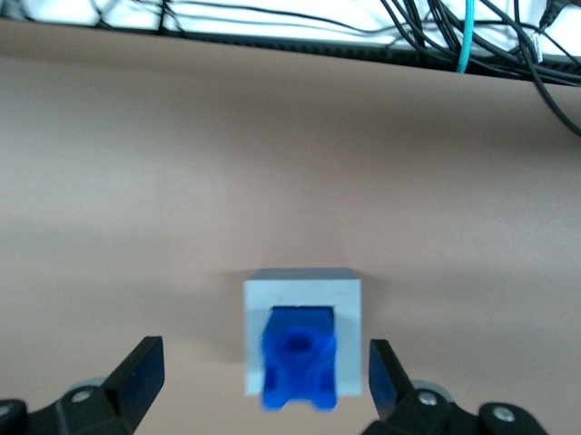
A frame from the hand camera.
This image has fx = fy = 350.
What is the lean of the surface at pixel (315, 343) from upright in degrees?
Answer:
71
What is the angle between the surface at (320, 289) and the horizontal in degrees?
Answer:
5
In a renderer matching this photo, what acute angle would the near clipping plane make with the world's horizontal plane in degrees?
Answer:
3
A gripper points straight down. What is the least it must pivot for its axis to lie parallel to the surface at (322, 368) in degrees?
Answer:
85
